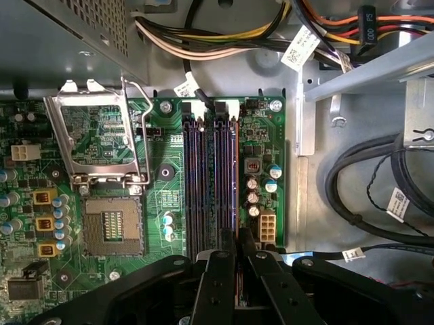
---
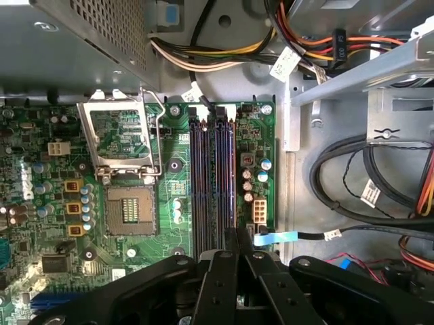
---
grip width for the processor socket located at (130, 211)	4.1 cm
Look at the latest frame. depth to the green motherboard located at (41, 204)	22.0 cm
